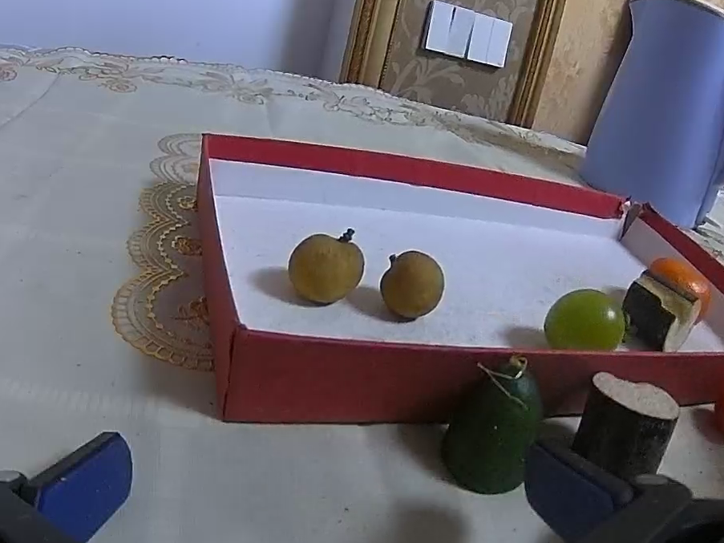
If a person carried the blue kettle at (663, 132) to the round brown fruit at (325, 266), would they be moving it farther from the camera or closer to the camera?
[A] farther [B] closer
[B]
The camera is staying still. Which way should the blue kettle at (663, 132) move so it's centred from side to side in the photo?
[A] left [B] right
[A]
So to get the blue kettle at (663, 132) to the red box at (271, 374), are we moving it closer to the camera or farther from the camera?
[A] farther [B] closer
[B]
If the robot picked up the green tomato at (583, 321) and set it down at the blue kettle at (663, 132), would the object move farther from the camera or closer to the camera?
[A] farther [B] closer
[A]
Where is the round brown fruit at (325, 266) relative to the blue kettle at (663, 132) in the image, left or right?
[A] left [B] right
[A]
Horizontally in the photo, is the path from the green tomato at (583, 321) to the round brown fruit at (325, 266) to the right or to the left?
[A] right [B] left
[B]
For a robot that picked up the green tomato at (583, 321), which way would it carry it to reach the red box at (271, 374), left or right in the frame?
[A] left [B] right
[A]
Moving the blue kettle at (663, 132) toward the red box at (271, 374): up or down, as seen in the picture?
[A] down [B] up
[A]
